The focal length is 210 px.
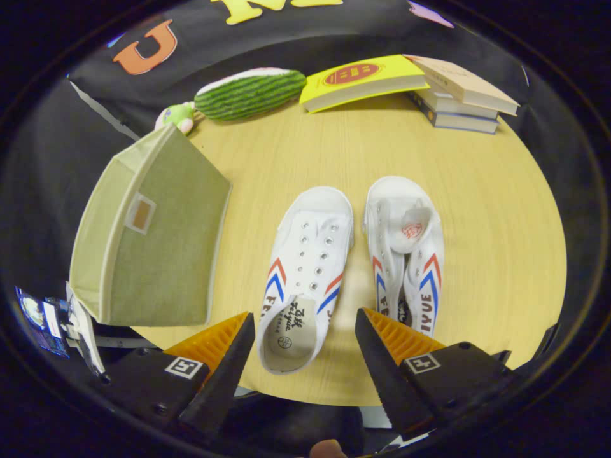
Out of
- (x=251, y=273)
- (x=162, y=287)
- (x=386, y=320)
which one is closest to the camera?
(x=386, y=320)

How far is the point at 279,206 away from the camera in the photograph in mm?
312

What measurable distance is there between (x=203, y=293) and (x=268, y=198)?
0.647 ft

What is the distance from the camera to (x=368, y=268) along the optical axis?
0.245 meters

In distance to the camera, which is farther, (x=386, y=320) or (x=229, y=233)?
(x=229, y=233)

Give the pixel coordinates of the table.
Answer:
[478,210]

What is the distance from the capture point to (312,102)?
1.178 ft

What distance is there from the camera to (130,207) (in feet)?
0.501

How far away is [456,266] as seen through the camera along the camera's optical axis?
0.211 meters

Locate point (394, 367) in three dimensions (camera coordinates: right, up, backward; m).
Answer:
(0.043, -0.076, -0.068)

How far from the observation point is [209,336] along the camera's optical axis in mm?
99

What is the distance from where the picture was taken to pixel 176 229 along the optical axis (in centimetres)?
22.1

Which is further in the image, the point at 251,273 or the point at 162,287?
the point at 251,273

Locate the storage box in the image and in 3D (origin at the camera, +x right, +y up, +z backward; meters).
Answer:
[154, 248], at (-0.169, -0.024, -0.183)

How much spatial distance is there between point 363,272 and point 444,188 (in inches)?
7.83

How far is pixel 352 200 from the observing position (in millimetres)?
287

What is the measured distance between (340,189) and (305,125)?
0.212 metres

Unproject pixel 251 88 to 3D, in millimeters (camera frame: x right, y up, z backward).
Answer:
(-117, 362, -340)

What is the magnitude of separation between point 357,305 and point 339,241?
96 millimetres
